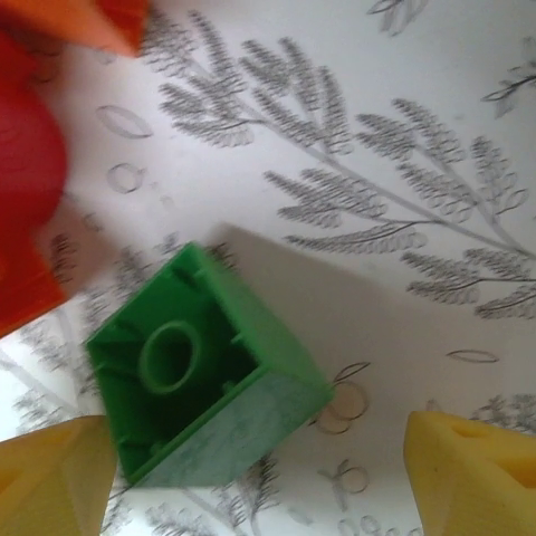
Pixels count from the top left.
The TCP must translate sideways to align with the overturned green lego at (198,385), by eleven millimetres left.
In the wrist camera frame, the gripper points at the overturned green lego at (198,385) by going up.
